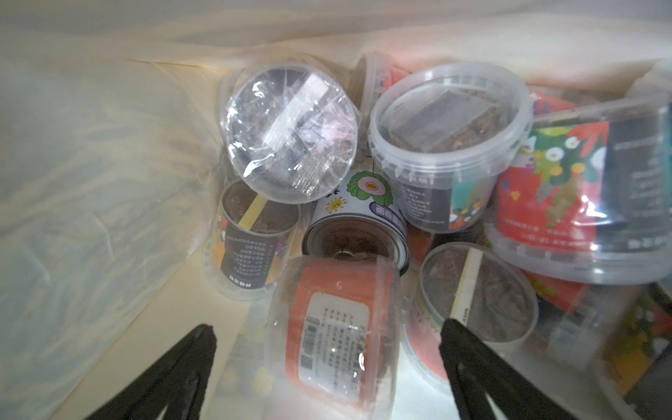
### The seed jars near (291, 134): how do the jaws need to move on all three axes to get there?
Left: 0.022m, then up: 0.061m, then forward: 0.069m.

